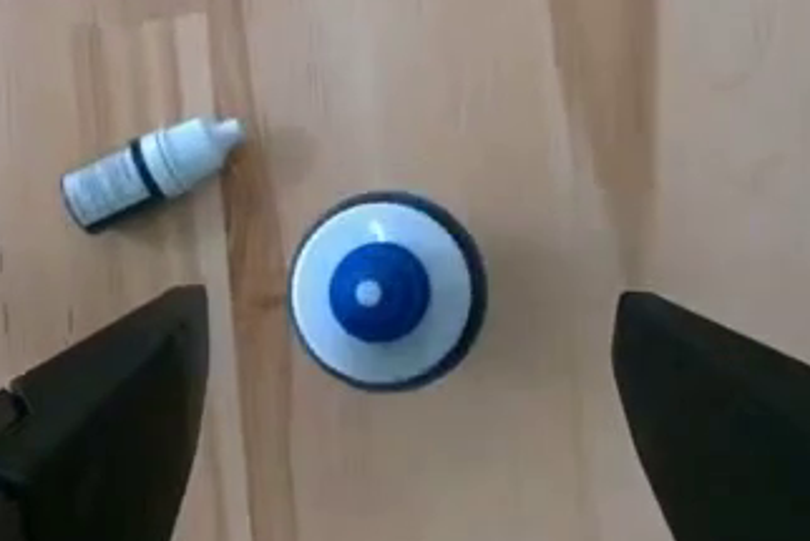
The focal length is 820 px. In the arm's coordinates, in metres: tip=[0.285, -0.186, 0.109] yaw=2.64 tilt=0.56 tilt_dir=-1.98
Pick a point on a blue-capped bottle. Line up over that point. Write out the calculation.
Blue-capped bottle: pixel (386, 285)
Going straight down, the gripper lands at: (427, 336)
Offset right in the picture ≈ -0.005 m
Offset up in the picture ≈ 0.007 m
Picture right, in the arm's axes = (cos(yaw), sin(yaw)) = (cos(2.64), sin(2.64)) = (-0.877, 0.481)
Picture up, in the arm's axes = (-sin(yaw), cos(yaw)) = (-0.481, -0.877)
Move = offset right × picture right + offset up × picture up = -0.005 × (-0.877, 0.481) + 0.007 × (-0.481, -0.877) = (0.001, -0.009) m
New position = tip + move = (0.285, -0.186) + (0.001, -0.009) = (0.286, -0.195) m
Distance to move = √(0.001² + (-0.009)²) = 0.009 m
Lined up already (within 0.02 m)? 0.009 < 0.02, so yes
